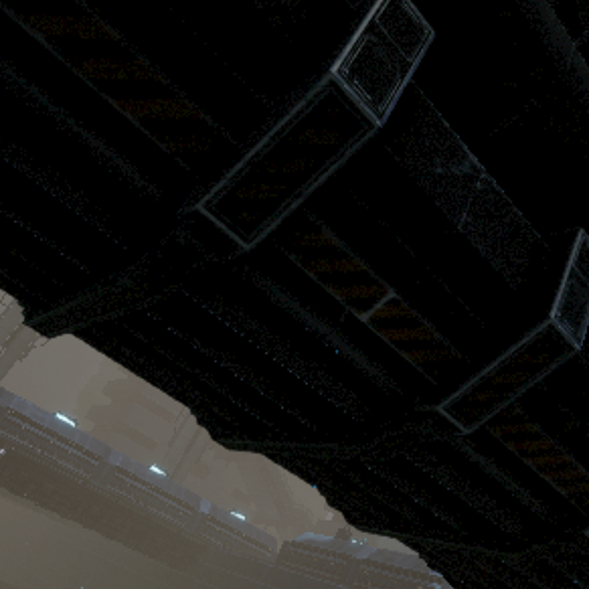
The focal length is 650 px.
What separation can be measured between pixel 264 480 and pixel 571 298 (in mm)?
55462

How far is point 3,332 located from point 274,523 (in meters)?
27.0

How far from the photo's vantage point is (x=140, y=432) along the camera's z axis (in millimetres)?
61915

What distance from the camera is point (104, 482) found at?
3554 cm

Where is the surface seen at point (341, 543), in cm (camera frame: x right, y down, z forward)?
(239, 1209, 3065)

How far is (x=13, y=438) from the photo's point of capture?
3377 centimetres

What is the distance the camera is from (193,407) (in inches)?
173

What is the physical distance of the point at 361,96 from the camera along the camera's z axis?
217 cm

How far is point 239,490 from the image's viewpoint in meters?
66.5

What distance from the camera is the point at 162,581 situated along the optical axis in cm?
3970

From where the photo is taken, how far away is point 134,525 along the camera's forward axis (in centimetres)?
3708

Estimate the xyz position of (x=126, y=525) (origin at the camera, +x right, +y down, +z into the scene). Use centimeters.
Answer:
(-867, 1256, 3632)

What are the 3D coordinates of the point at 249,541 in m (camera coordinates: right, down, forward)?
(-2.42, 15.07, 39.43)

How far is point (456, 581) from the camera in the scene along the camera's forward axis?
5390 millimetres
